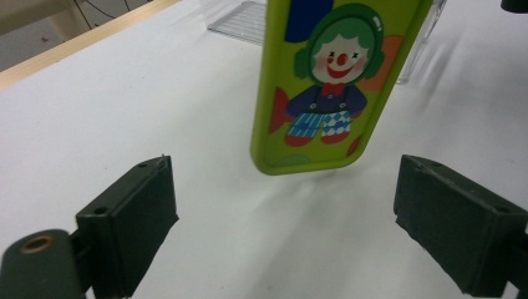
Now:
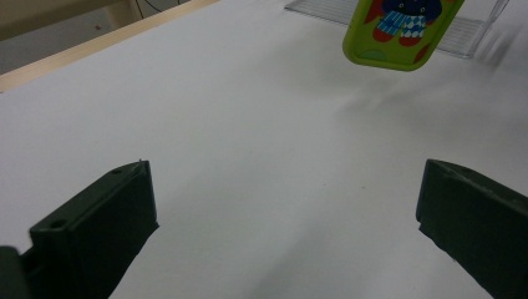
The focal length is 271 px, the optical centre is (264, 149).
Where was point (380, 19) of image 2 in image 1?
moved
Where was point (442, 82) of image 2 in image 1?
hidden
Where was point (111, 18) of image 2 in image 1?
[57, 29]
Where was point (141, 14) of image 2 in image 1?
[88, 24]
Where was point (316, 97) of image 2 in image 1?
[228, 151]
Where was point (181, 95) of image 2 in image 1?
[66, 160]
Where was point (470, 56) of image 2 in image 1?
[404, 81]
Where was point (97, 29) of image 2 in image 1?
[44, 41]
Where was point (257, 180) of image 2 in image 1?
[139, 284]
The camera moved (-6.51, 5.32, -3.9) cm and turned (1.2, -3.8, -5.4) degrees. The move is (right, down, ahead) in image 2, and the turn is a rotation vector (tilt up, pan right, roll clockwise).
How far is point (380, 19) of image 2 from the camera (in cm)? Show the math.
Match in image 1: it moved, so can't triangulate
Depth: about 20.6 cm
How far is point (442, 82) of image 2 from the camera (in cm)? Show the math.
Match in image 1: hidden, so can't triangulate
Depth: about 26.7 cm
